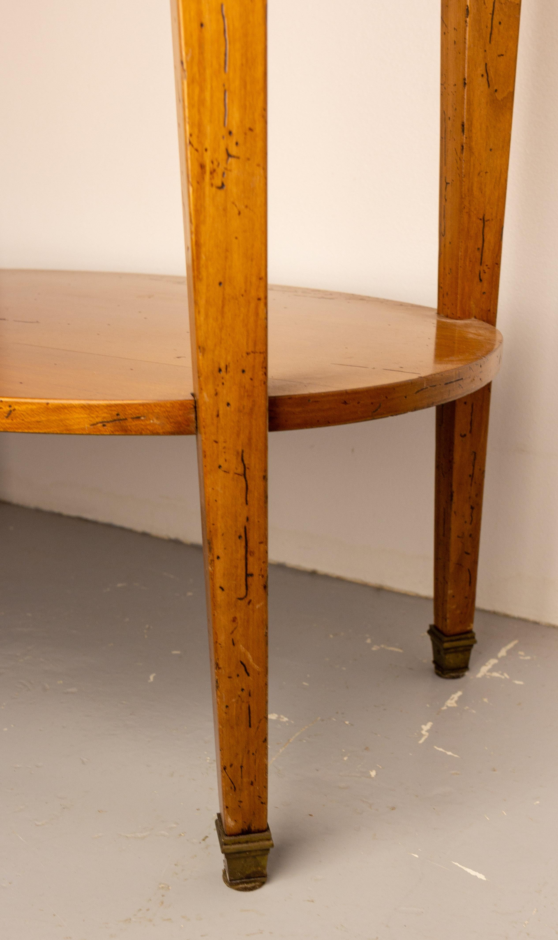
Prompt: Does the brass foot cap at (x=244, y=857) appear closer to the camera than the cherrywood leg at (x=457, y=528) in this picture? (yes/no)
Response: Yes

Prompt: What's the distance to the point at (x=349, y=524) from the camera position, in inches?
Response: 47.1 inches

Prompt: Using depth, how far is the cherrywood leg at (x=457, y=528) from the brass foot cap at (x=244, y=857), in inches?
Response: 12.0 inches

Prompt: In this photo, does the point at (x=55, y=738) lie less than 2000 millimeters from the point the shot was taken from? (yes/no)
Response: Yes

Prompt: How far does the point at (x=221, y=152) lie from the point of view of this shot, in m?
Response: 0.653 meters

